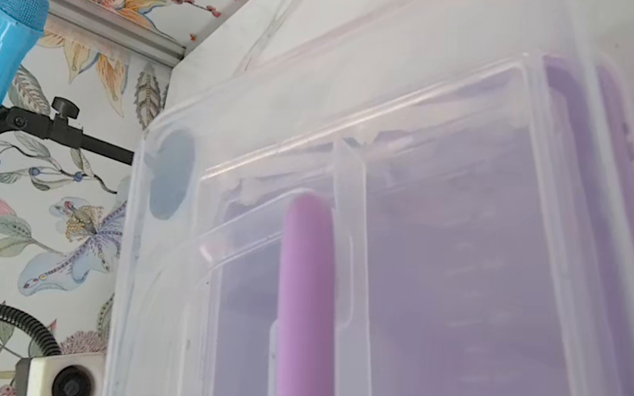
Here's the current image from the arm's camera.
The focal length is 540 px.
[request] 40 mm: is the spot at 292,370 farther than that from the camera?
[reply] Yes
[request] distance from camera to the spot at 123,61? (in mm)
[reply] 825 mm
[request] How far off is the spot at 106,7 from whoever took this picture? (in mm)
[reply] 780 mm
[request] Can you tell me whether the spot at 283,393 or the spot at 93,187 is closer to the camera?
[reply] The spot at 283,393
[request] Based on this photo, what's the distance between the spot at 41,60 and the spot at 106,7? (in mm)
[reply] 114 mm
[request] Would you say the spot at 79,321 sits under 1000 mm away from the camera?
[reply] Yes
